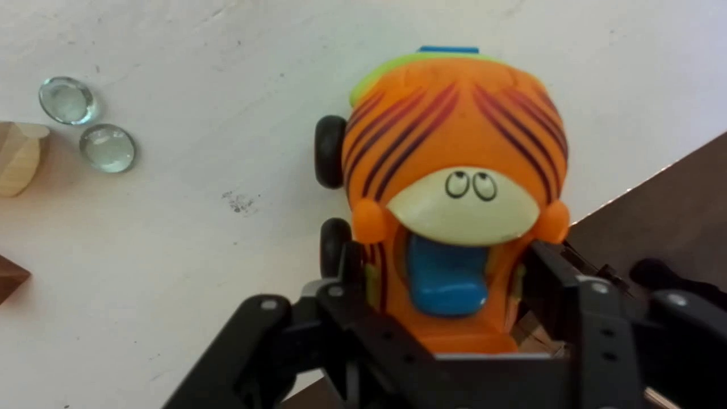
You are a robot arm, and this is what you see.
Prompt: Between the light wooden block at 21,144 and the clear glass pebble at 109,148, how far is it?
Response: ~2.9 centimeters.

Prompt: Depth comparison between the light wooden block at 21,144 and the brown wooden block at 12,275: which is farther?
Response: The brown wooden block.

